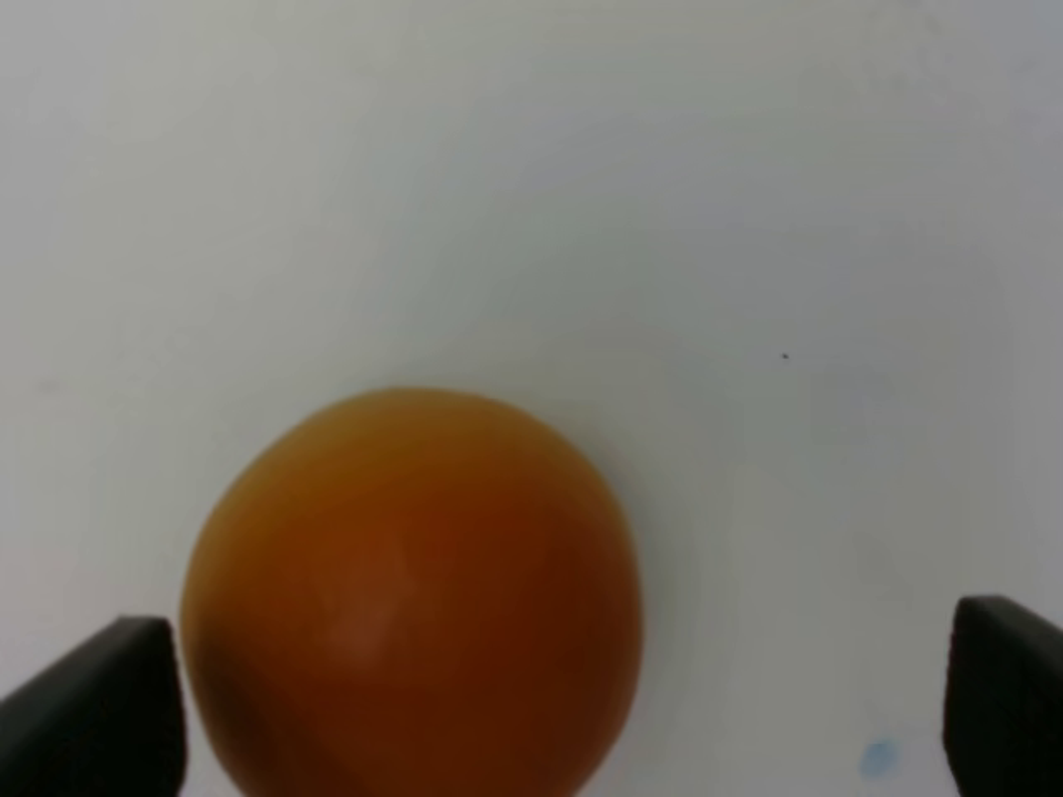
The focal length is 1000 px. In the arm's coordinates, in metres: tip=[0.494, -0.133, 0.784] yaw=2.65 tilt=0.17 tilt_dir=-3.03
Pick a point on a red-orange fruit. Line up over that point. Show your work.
Red-orange fruit: at (412, 588)
Spot straight below the gripper: (562, 646)
Offset right in the image: about -0.018 m
Offset up in the image: about 0.010 m
Image right, in the arm's axes = (cos(yaw), sin(yaw)) = (cos(2.65), sin(2.65)) = (-0.882, 0.472)
Image up, in the arm's axes = (-sin(yaw), cos(yaw)) = (-0.472, -0.882)
Move = offset right * image right + offset up * image up = -0.018 * (-0.882, 0.472) + 0.010 * (-0.472, -0.882) = (0.011, -0.017) m
Goal = tip + move = (0.494, -0.133) + (0.011, -0.017) = (0.505, -0.150) m
Length of the move = sqrt(0.011^2 + (-0.017)^2) = 0.02025 m
Already lined up (within 0.02 m)? 0.02025 >= 0.02, so no
